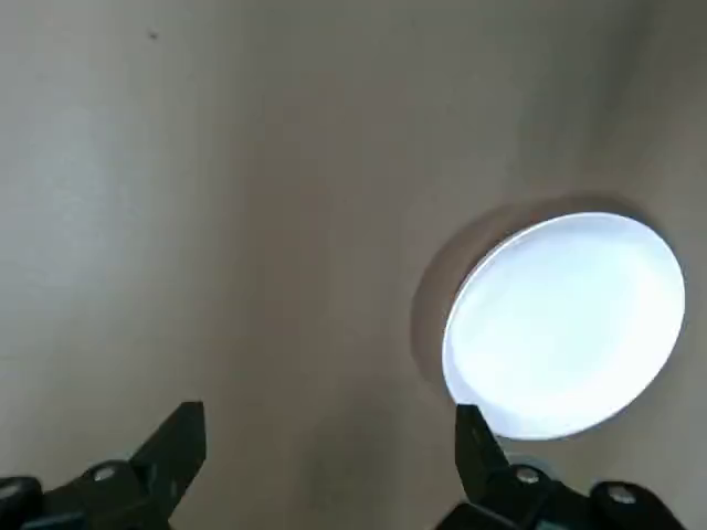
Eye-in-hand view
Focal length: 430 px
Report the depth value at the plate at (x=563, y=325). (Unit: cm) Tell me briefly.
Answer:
Looks like 33.2 centimeters.
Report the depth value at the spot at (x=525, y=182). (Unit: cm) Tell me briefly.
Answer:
About 29.0 centimeters from the camera.
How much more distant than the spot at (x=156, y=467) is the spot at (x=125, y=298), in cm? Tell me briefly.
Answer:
Close to 17.4 centimeters.
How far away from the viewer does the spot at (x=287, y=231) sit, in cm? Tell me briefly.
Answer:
Close to 28.0 centimeters.
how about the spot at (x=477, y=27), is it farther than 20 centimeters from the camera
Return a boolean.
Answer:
true
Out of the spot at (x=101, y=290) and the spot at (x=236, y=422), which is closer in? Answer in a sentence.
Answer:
Pretty sure it's the spot at (x=101, y=290).
